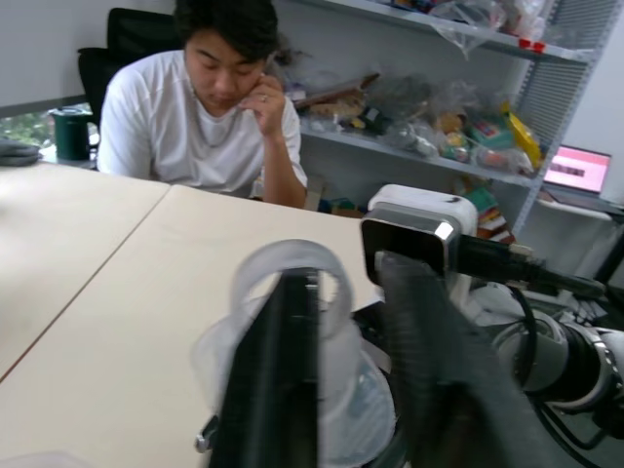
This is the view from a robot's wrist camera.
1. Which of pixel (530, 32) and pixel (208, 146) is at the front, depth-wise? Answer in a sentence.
It's pixel (208, 146).
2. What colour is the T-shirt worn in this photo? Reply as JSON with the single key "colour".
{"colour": "white"}
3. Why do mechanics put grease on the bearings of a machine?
Grease reduces friction and wear between the moving parts.
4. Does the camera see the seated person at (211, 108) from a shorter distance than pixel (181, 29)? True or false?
False.
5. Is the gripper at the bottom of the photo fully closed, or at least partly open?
Partly open
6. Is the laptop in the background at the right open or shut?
Open
